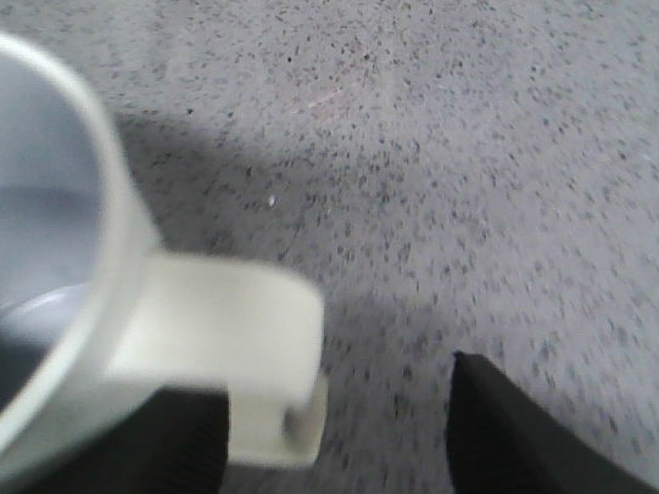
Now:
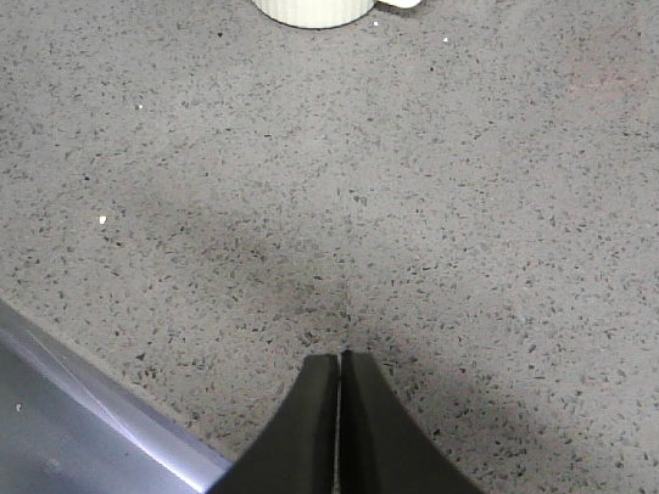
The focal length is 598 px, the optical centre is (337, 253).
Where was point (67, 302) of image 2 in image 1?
out of view
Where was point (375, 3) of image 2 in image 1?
out of view
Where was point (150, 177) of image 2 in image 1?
out of view
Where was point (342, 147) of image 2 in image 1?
out of view
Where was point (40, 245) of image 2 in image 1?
out of view
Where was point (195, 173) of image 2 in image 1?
out of view
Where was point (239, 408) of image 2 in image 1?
out of view
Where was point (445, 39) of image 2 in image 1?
out of view
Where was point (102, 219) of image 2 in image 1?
out of view
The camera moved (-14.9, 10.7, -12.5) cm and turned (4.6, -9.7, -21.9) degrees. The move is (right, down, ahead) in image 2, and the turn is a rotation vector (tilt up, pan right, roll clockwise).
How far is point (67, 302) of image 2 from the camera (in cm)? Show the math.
Match in image 1: out of view, so can't triangulate
Depth ≈ 23.8 cm
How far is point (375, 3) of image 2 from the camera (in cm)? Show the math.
Match in image 1: out of view, so can't triangulate
Depth ≈ 33.3 cm
